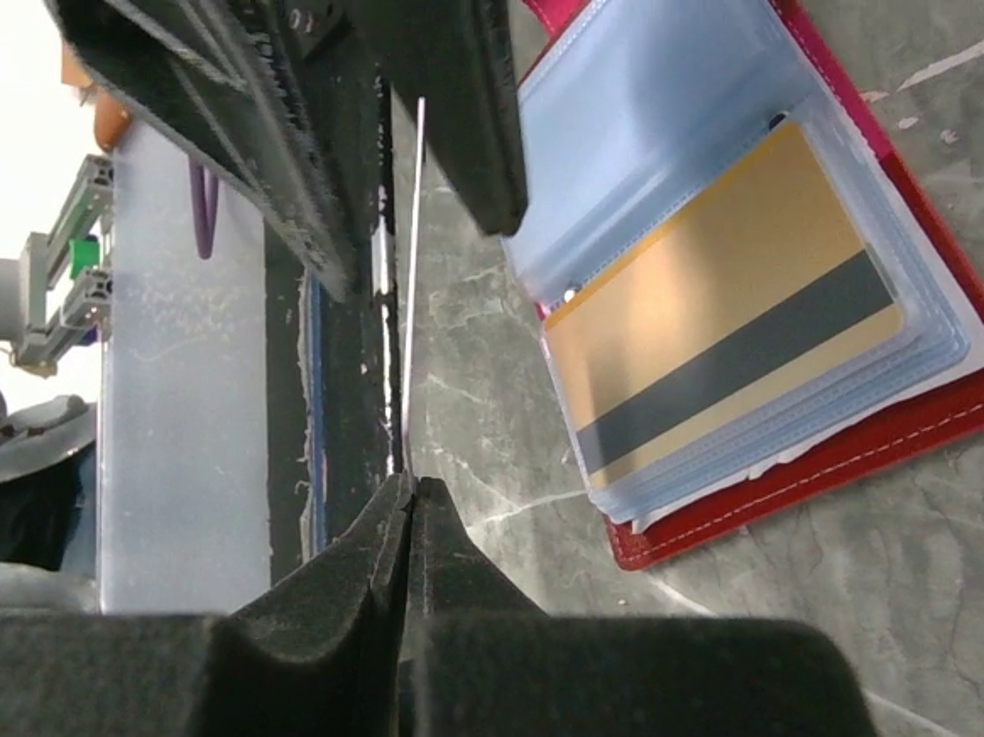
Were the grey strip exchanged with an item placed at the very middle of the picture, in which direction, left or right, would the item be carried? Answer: Right.
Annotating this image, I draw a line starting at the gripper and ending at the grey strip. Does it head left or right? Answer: Right.
